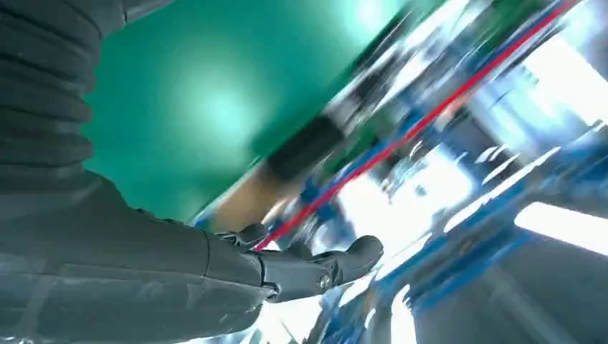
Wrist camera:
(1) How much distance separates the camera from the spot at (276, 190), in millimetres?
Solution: 999 mm.
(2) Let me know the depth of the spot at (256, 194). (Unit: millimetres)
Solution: 1001 mm.
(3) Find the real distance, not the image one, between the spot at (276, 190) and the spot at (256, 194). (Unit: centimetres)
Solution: 6.6 cm.
